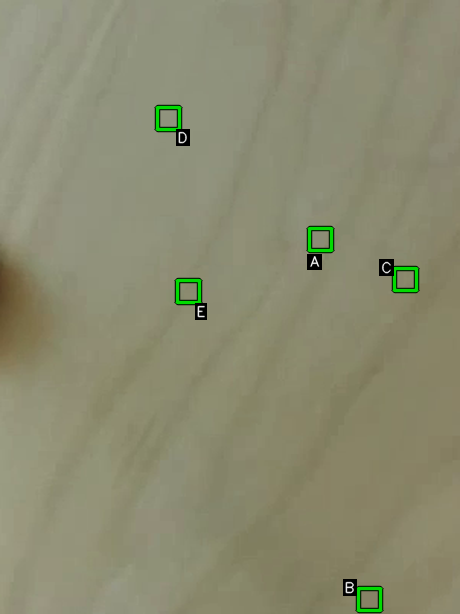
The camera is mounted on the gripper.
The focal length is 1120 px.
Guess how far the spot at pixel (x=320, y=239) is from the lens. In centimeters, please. Approx. 22.1 cm.
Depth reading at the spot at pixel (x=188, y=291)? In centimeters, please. Approx. 22.5 cm.
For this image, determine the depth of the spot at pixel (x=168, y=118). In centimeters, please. Approx. 22.6 cm.
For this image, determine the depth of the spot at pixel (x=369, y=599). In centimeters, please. Approx. 21.7 cm.
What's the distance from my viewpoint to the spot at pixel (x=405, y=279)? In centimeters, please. Approx. 21.8 cm.
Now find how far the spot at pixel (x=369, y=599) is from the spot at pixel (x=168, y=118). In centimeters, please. Approx. 10.1 cm.
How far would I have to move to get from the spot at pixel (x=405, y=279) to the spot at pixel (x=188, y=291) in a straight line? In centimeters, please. Approx. 4.1 cm.
